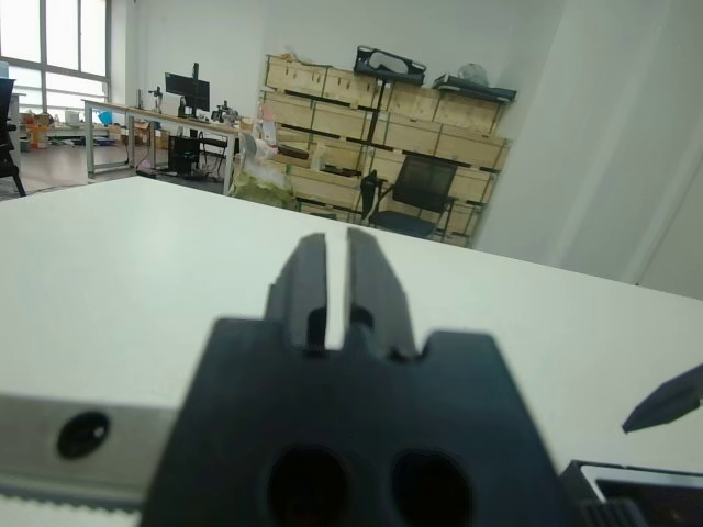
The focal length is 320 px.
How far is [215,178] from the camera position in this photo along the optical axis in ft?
13.916

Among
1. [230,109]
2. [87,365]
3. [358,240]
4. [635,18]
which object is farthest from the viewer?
[230,109]

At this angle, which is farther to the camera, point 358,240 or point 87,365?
point 87,365

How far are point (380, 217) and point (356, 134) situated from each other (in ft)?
3.558

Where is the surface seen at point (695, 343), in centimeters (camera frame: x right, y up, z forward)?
(53.9, -11.6, 46.1)

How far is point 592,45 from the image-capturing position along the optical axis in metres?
2.148

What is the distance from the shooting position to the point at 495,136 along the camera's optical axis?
2726 mm

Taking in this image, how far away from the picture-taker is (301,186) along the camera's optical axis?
315.8 centimetres

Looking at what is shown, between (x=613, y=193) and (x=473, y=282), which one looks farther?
(x=613, y=193)

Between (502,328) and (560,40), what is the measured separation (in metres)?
2.805

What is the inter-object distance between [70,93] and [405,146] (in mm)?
4398

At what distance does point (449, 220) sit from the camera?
2.915m

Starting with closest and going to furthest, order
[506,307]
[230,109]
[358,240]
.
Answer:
[358,240]
[506,307]
[230,109]

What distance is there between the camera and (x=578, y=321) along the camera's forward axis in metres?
0.460

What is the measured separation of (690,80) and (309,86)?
9.178ft

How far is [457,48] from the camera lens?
116.07 inches

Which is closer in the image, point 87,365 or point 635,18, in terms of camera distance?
point 87,365

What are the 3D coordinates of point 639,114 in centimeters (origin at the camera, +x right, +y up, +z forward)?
(205.9, 102.1, 212.1)

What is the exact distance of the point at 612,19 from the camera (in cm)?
205.5

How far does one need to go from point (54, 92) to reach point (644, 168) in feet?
20.053

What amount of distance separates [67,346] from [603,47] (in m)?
3.162

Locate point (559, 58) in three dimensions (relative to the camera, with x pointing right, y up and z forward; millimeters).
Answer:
(1599, 1475, 2265)

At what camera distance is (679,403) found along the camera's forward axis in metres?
0.165
